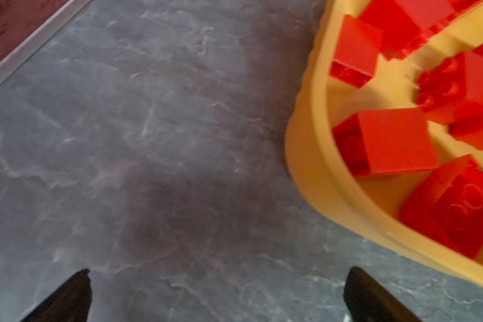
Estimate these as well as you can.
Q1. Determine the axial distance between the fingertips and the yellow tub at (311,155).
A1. approximately 3 cm

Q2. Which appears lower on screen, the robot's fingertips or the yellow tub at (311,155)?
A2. the robot's fingertips

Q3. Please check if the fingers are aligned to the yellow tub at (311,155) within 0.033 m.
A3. no

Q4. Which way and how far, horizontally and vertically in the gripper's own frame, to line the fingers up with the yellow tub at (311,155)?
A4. right 4 cm, then up 3 cm

